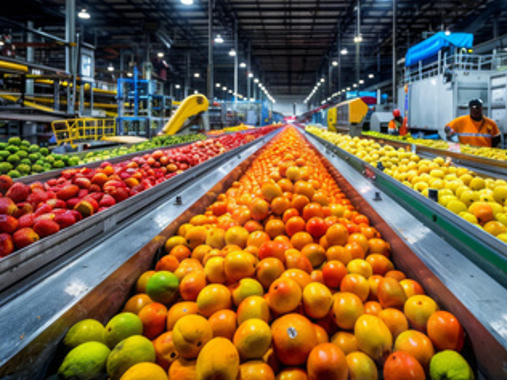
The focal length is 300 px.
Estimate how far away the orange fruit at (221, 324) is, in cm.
109.6
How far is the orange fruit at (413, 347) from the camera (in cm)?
100.0
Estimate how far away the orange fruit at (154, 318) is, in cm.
118.9
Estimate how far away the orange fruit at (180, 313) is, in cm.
119.8
